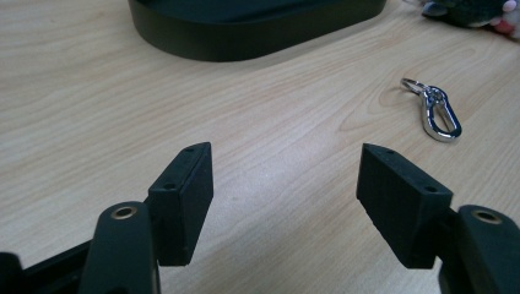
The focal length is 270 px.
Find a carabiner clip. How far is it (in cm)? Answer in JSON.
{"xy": [437, 110], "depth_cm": 19.2}
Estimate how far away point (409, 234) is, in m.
0.071
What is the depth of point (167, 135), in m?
0.158
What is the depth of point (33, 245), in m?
0.113
